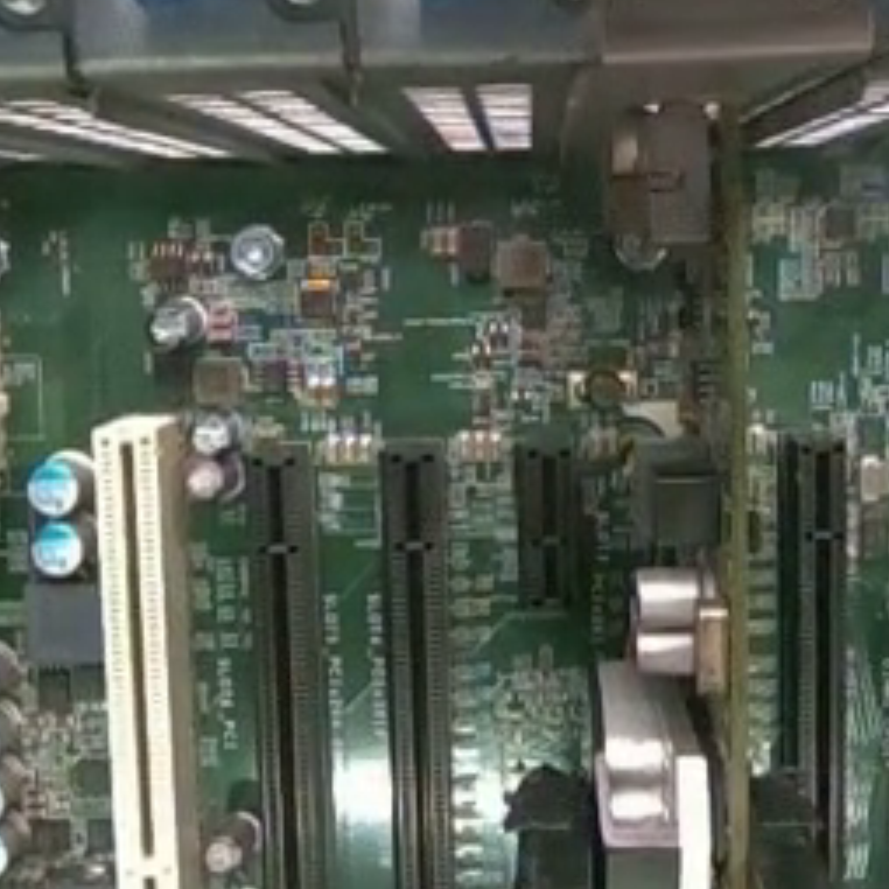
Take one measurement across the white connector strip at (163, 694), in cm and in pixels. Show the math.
True span ~ 1.3 cm
Endpoints: (107, 697), (195, 693)
Apparent span = sqrt((195 - 107)**2 + (697 - 693)**2) = 88 px
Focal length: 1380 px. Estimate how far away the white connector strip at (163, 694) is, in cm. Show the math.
Distance = focal length * true span / apparent span = 1380 * 1.3 / 88 = 20.4 cm
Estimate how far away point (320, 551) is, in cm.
21.4
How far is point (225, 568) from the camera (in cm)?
21.4
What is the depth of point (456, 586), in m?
0.21
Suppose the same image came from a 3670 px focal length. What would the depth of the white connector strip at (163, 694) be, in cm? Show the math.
Distance = focal length * true span / apparent span = 3670 * 1.3 / 88 = 54.2 cm
